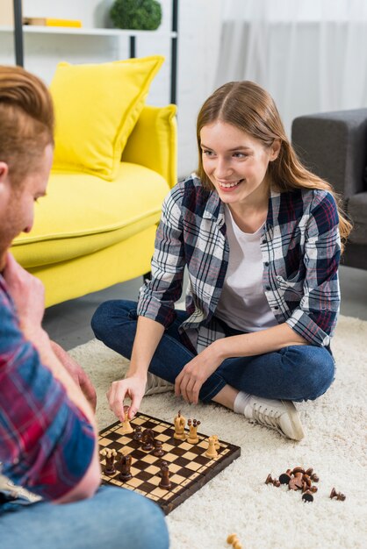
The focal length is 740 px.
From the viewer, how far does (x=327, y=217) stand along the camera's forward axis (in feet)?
5.79

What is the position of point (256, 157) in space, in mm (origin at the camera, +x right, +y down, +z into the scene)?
(167, -267, 1681)

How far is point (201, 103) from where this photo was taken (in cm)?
513

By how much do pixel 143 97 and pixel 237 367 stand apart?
129 cm

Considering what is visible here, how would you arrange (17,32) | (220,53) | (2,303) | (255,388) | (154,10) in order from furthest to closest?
(220,53)
(154,10)
(17,32)
(255,388)
(2,303)

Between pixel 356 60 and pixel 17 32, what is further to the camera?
pixel 356 60

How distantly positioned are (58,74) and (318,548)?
6.82ft

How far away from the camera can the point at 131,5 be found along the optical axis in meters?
4.06

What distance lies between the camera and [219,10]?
16.0 ft

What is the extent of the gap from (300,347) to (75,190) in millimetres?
1023

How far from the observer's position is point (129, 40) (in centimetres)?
439

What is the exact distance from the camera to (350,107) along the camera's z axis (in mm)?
4422

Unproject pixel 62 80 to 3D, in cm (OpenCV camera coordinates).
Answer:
(-45, -73, 278)

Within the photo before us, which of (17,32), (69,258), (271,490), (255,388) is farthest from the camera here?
(17,32)

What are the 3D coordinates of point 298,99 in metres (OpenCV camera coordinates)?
(0.73, -1.11, 4.68)

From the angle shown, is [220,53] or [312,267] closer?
[312,267]

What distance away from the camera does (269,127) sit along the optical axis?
170cm

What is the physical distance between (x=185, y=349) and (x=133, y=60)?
1.38m

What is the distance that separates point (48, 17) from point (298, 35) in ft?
5.22

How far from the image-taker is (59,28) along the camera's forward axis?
3.54 metres

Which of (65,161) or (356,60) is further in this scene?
(356,60)

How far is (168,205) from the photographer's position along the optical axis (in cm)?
190

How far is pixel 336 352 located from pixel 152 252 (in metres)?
0.85
